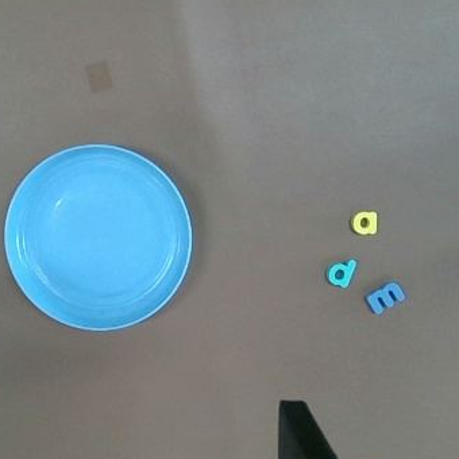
Input: The blue plate width in centimetres?
Output: 20cm.
